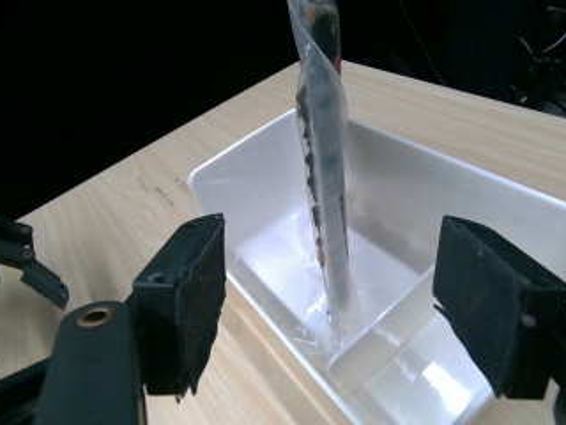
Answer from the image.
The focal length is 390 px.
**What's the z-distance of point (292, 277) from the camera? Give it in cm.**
31.0 centimeters.

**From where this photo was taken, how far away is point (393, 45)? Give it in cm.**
136.1 centimeters.

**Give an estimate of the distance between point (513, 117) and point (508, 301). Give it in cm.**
38.3 centimeters.

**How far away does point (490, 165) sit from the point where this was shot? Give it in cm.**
34.2 centimeters.

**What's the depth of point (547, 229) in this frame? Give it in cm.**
19.5 centimeters.

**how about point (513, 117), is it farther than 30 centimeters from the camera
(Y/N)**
Y.

